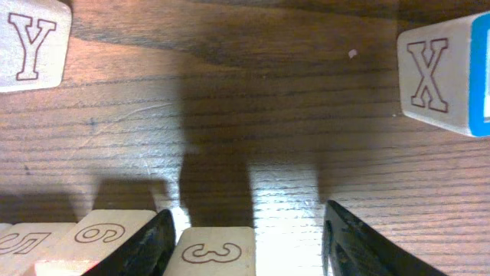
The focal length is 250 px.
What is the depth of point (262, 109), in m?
0.09
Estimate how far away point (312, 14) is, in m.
0.09
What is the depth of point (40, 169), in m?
0.10
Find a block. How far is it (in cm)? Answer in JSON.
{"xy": [34, 19], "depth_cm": 7.4}
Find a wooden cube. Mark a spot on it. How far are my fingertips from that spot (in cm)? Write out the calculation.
Where the fingertips would meet: pixel (241, 228), depth ~ 9.5 cm
Wooden cube: pixel (442, 48), depth ~ 6.6 cm
Forward = object depth - fingertip depth = 6.6 - 9.5 = -2.9 cm
Right of the fingertips ~ 5.4 cm
Down from the fingertips ~ -5.8 cm
Total distance = sqrt(forward**2 + right**2 + down**2) = sqrt((-2.9)**2 + 5.4**2 + (-5.8)**2) = 8.4 cm
